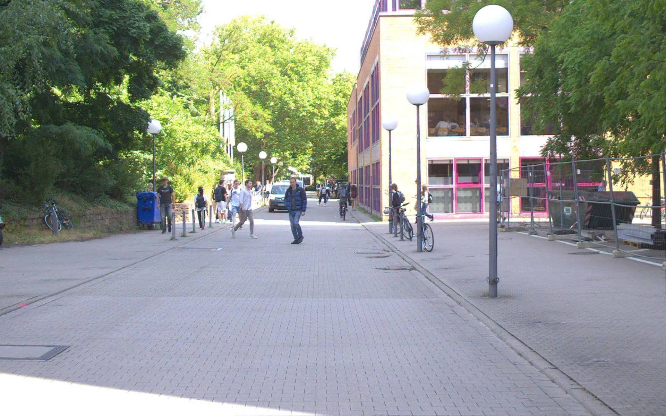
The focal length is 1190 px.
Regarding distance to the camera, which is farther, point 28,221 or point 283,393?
point 28,221

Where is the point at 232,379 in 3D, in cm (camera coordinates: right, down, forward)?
(-77, 138, 940)

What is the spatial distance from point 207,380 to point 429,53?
44.5 meters

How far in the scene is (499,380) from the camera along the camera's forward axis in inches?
370

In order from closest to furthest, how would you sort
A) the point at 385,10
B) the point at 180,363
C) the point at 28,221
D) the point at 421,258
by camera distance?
the point at 180,363 → the point at 421,258 → the point at 28,221 → the point at 385,10

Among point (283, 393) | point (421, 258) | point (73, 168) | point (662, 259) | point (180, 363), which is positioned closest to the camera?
point (283, 393)

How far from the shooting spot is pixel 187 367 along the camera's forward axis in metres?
10.1

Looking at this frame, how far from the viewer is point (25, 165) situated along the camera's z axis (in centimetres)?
3809

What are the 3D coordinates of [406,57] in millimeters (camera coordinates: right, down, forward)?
(3382, -6449, 52838)

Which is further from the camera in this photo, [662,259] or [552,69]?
[552,69]

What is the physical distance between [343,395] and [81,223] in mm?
28370

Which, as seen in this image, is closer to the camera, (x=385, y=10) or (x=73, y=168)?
(x=73, y=168)

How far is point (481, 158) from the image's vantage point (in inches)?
2086

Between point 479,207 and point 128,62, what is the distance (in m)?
20.7

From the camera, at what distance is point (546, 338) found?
1176 cm

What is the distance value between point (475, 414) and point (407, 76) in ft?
149

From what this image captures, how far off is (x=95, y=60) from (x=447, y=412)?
2875 cm

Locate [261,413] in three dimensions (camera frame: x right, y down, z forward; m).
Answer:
(-0.47, 1.40, 8.00)

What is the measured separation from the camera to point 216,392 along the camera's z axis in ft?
28.8

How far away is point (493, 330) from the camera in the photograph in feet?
42.1

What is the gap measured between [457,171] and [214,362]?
175 ft

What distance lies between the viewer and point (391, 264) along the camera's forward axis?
23.8 m

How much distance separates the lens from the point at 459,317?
14.0m
